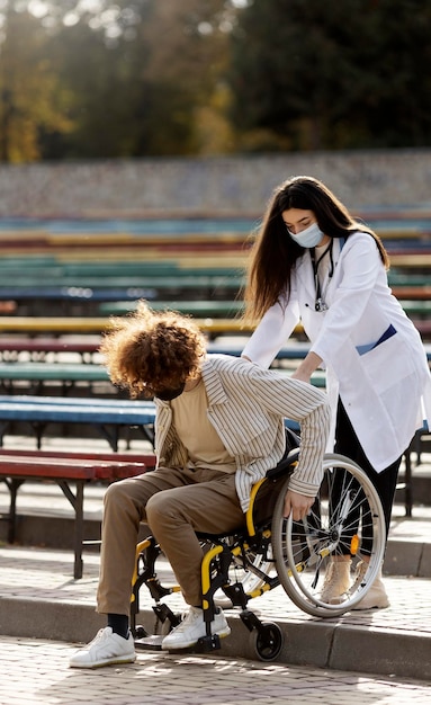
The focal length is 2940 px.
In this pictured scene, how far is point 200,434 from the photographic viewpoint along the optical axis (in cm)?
1083

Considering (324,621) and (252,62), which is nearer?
(324,621)

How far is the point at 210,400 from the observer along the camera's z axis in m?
10.6

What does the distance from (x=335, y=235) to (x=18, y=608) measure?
2069 millimetres

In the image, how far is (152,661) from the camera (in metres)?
10.7

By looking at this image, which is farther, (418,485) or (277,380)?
(418,485)

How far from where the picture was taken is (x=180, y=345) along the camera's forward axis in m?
10.4

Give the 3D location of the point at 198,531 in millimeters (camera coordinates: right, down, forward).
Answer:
(-60, 634, 10439)

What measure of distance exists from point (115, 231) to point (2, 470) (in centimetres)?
3120

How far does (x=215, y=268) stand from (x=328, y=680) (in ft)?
70.7

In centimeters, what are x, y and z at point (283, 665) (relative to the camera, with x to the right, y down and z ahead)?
(25, 114, 1070)

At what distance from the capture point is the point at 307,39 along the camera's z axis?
235 ft

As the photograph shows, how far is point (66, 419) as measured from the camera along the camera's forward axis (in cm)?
1565

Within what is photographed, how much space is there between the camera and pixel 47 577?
13.2 m

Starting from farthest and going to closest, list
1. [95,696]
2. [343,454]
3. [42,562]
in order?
1. [42,562]
2. [343,454]
3. [95,696]

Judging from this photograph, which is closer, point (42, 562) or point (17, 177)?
point (42, 562)

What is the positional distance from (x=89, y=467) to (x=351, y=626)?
230 cm

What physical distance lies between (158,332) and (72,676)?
1.24m

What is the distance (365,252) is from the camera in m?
11.3

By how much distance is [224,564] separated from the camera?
408 inches

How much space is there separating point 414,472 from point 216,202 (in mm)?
36626

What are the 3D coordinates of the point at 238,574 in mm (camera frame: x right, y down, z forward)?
(88, 870, 11502)

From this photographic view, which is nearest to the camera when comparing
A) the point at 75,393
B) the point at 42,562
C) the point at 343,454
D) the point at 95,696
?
the point at 95,696
